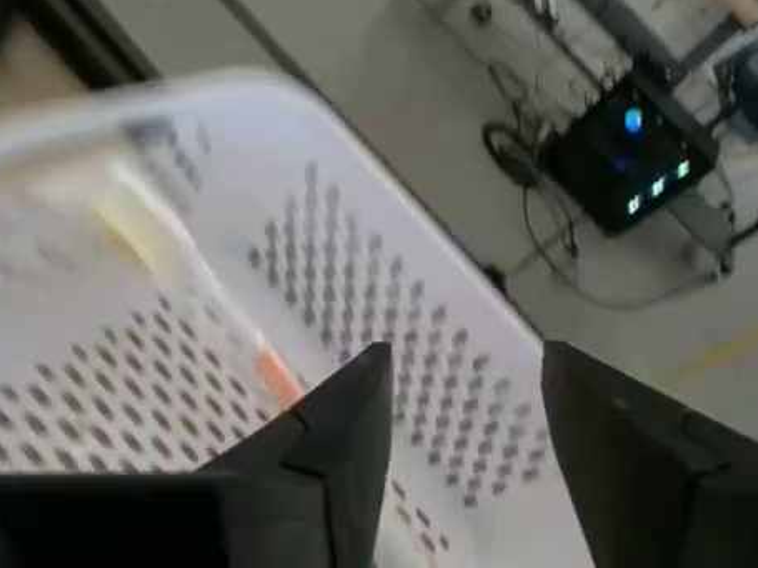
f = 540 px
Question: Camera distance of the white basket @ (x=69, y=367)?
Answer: 175 millimeters

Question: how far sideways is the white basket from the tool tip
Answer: 124 millimeters to the left

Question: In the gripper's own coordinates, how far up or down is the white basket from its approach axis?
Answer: 35 millimeters down

